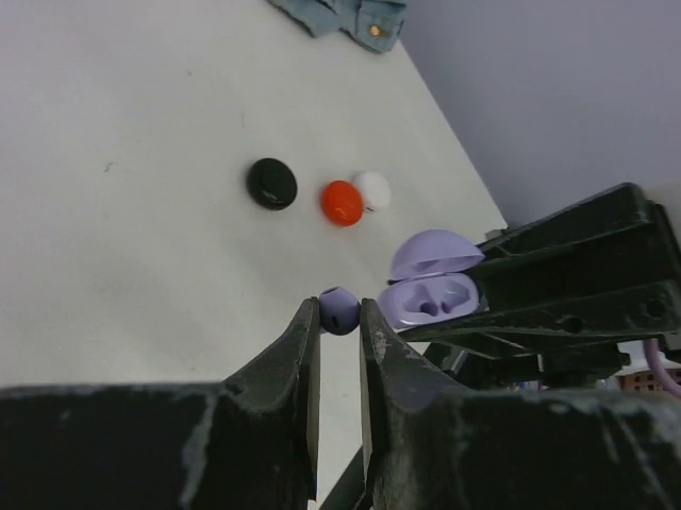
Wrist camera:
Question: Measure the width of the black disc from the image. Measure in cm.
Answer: 4.6 centimetres

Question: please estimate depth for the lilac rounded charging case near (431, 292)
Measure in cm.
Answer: 18.6 centimetres

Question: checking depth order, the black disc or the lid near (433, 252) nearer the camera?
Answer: the lid

